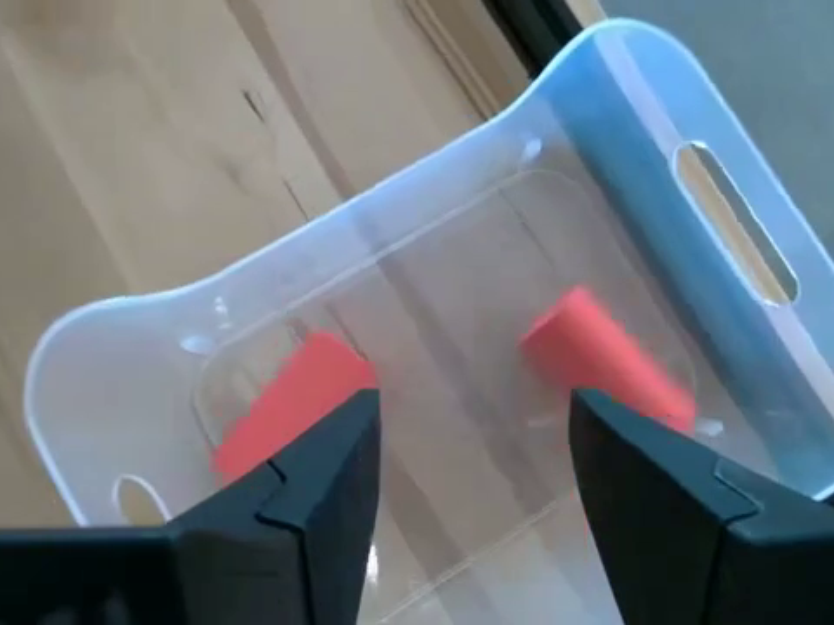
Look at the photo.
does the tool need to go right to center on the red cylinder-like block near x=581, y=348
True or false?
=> true
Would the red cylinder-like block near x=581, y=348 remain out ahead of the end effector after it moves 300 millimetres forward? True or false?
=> false
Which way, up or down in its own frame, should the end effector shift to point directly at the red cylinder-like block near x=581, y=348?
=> down
